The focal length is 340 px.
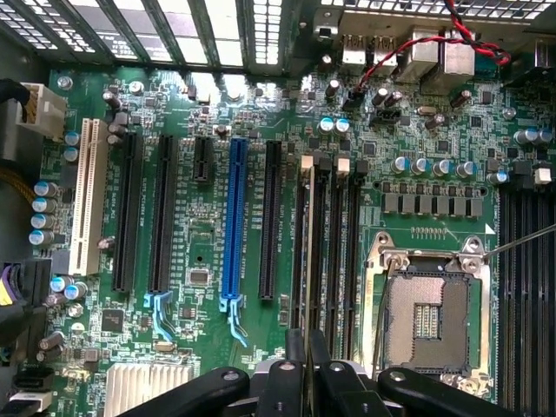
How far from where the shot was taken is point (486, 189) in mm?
208

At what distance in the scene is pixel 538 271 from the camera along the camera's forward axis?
0.20 meters

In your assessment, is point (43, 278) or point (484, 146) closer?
point (43, 278)

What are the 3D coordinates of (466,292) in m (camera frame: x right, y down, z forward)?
(0.113, 0.047, 0.201)

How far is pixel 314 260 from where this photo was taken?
19.9 centimetres

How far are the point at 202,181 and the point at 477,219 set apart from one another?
0.17 m

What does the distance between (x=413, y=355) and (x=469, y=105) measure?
0.512 feet

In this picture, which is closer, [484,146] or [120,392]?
[120,392]

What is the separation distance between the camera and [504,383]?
197 mm

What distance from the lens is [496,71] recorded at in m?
0.21

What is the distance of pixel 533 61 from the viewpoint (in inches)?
7.44

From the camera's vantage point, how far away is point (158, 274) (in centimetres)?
19.3

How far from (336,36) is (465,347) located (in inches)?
7.72

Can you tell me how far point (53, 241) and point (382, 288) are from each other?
19.3 centimetres

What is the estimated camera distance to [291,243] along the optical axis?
20.1 cm

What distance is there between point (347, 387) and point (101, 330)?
0.522 feet

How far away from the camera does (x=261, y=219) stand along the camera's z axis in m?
0.20

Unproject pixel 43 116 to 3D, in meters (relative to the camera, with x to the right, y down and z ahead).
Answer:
(-0.124, -0.051, 0.179)

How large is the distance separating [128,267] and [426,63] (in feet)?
0.66

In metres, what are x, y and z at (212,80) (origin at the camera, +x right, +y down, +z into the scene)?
(-0.039, -0.080, 0.206)
